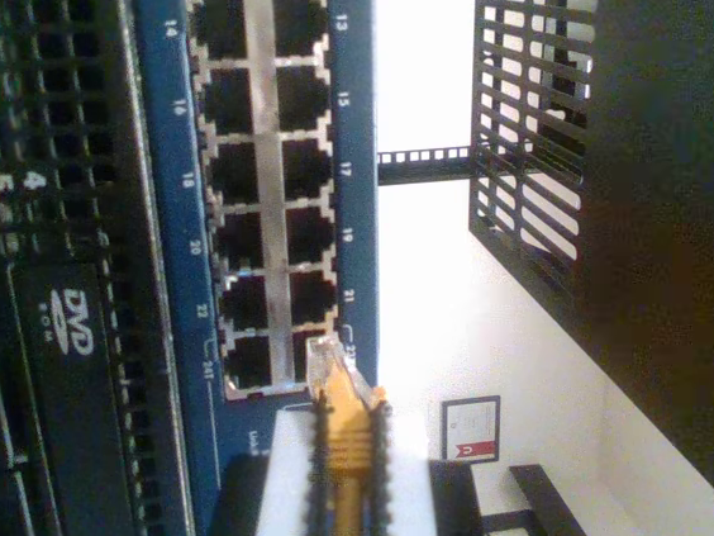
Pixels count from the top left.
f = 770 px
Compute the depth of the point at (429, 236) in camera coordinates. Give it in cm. It's 374.7 centimeters away.
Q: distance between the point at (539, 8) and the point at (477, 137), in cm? ~16.3 centimeters
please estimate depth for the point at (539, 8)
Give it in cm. 44.6 centimeters, roughly.
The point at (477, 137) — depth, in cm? Looks like 60.1 centimeters.
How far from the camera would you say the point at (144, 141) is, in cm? Around 14.0 centimeters.
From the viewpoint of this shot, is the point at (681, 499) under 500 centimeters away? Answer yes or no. yes
